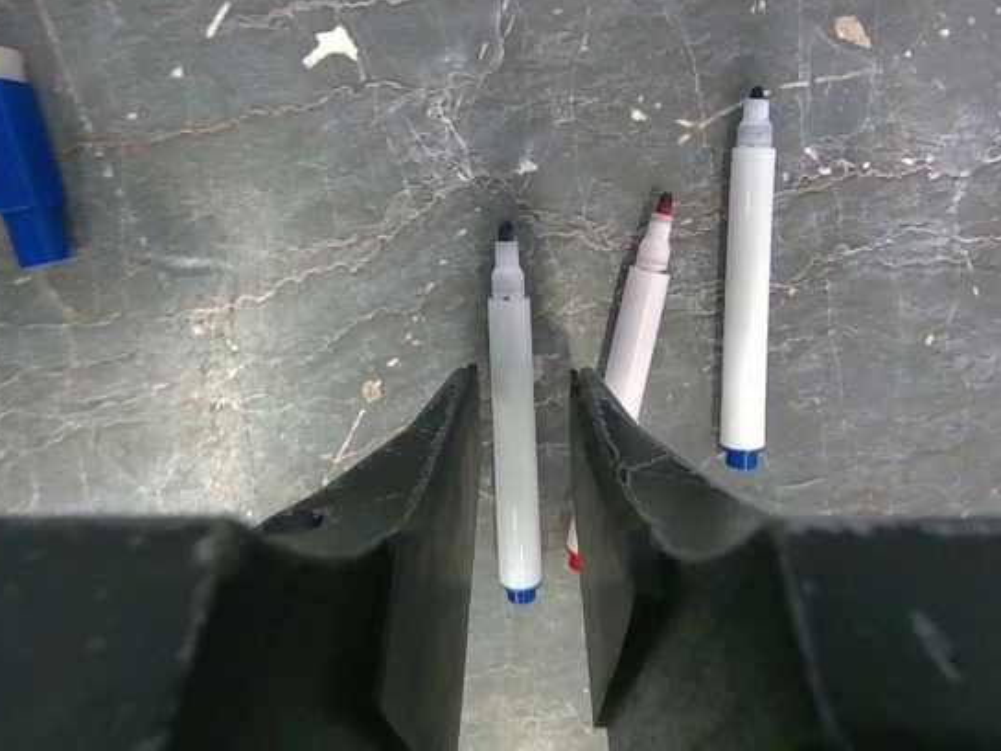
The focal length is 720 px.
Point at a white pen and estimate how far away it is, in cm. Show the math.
Location: (510, 335)
Opposite edges: (504, 221), (521, 602)
Apparent span = √((521 − 504)² + (602 − 221)²) = 381 px
Real span ≈ 8.8 cm
Distance from the camera = focal length × real span ÷ apparent span = 720 × 8.8 ÷ 381 = 16.6 cm
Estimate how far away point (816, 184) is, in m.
0.16
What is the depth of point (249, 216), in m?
0.15
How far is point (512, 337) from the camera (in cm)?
15.4
